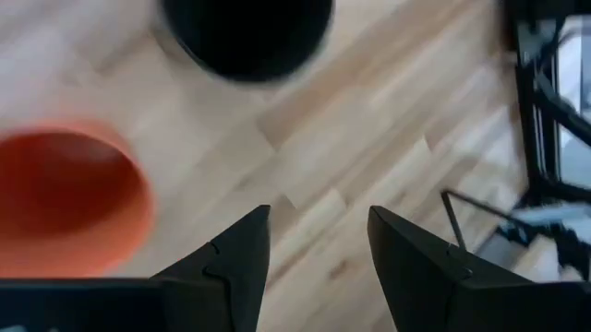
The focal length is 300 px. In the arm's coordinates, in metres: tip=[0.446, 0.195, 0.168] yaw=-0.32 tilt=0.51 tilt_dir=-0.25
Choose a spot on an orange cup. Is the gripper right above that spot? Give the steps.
Orange cup: at (77, 198)
Spot straight below the gripper: (208, 135)
Error right in the picture ≈ -0.101 m
Error up in the picture ≈ -0.032 m
Picture right, in the arm's axes = (cos(yaw), sin(yaw)) = (cos(-0.32), sin(-0.32)) = (0.949, -0.315)
Picture up, in the arm's axes = (-sin(yaw), cos(yaw)) = (0.315, 0.949)
Move = error right · picture right + error up · picture up = -0.101 · (0.949, -0.315) + (-0.032) · (0.315, 0.949) = (-0.106, 0.001) m
Goal = tip + move = (0.446, 0.195) + (-0.106, 0.001) = (0.340, 0.196) m
Length of the move = √((-0.106)² + 0.001²) = 0.106 m
Lined up (within 0.02 m)? 0.106 ≥ 0.02, so no
